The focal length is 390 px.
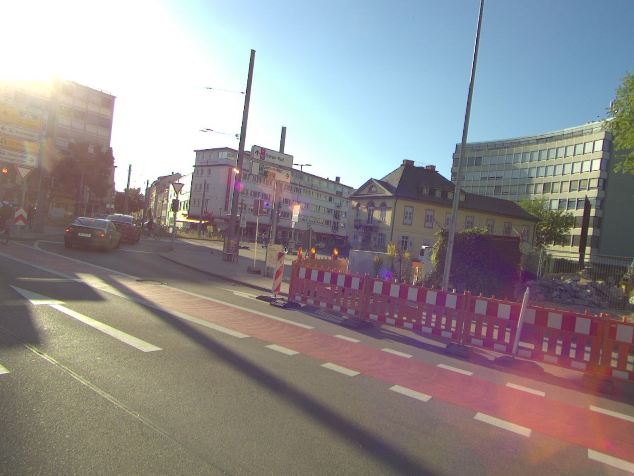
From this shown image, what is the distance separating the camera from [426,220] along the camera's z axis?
187ft

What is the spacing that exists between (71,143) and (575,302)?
66284 millimetres

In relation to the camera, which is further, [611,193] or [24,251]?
[611,193]

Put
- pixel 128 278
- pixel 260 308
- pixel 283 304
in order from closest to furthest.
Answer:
pixel 260 308
pixel 283 304
pixel 128 278

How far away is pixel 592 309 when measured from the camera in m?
14.6

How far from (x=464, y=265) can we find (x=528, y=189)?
3015 inches

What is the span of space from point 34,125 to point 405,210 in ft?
147

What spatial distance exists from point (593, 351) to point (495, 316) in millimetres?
3165

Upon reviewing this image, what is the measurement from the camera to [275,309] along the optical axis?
934 cm

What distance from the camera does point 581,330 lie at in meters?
6.39

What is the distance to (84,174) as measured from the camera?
5473 cm

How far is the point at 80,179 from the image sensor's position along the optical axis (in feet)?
185

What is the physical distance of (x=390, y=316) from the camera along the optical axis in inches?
390

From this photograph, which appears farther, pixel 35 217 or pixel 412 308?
pixel 35 217

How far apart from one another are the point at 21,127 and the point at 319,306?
20.4m

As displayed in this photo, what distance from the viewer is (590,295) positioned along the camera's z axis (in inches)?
630

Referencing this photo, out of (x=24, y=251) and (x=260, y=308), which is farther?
(x=24, y=251)

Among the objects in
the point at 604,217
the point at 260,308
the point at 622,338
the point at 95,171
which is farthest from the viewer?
the point at 604,217

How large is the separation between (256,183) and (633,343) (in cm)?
7511

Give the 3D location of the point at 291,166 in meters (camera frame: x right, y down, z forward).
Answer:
(-0.98, -2.68, 15.50)

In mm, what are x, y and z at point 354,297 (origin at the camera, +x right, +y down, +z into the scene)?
(1202, 1829, 12400)

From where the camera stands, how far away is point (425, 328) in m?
7.81

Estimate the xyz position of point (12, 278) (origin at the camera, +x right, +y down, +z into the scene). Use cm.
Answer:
(-657, 84, 853)
